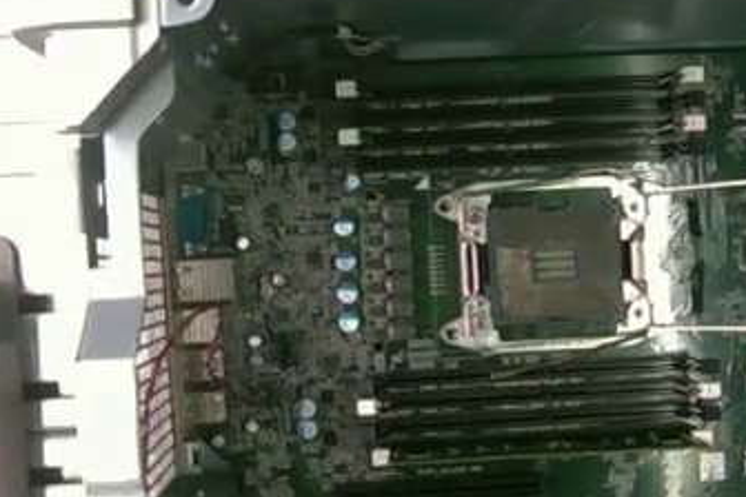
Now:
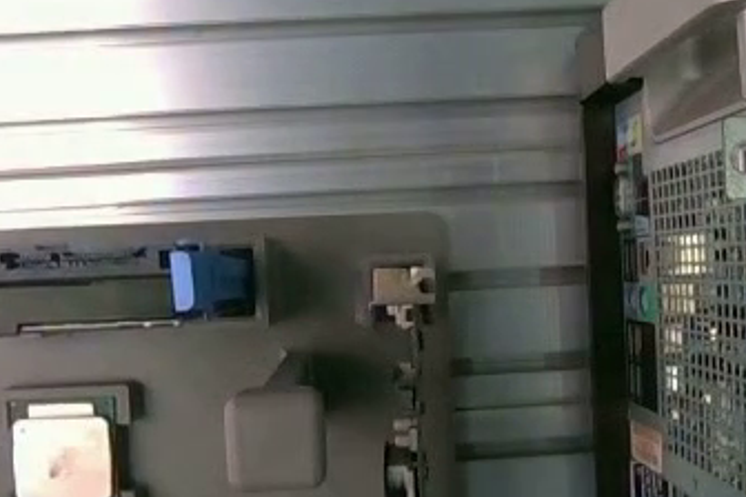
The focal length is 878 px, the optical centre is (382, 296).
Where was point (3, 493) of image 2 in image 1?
out of view
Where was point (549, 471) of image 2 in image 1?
hidden
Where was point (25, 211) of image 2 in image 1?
out of view
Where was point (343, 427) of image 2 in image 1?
out of view
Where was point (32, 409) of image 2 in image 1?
out of view
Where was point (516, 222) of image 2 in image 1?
hidden
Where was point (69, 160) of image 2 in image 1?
out of view
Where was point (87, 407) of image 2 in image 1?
out of view
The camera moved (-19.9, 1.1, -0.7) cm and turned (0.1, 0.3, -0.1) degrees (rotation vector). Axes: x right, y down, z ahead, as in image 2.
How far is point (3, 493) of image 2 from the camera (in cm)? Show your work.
In image 1: out of view, so can't triangulate
Depth ≈ 39.0 cm
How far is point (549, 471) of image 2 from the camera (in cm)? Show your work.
In image 1: hidden, so can't triangulate
Depth ≈ 41.1 cm
